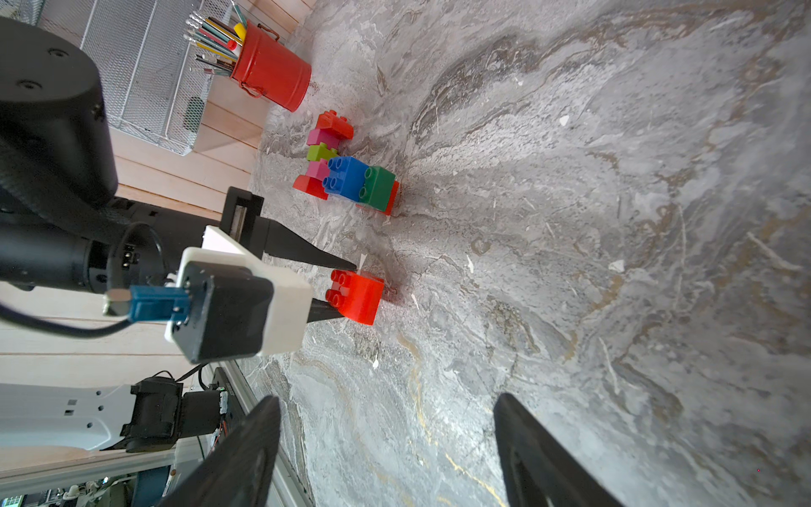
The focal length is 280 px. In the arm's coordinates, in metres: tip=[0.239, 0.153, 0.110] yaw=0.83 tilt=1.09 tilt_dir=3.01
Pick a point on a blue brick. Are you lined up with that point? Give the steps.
Blue brick: pixel (344, 182)
Where the gripper would land if lowered vertically: (523, 392)
Offset right in the picture ≈ -0.103 m
Offset up in the picture ≈ 0.148 m
Picture right, in the arm's axes = (cos(yaw), sin(yaw)) = (cos(0.83), sin(0.83)) = (0.675, 0.738)
Picture up, in the arm's axes = (-sin(yaw), cos(yaw)) = (-0.738, 0.675)
Move = offset right · picture right + offset up · picture up = -0.103 · (0.675, 0.738) + 0.148 · (-0.738, 0.675) = (-0.179, 0.024) m
Goal = tip + move = (0.239, 0.153) + (-0.179, 0.024) = (0.060, 0.177) m
Distance to move = √((-0.179)² + 0.024²) = 0.181 m
Lined up (within 0.02 m)? 0.181 ≥ 0.02, so no
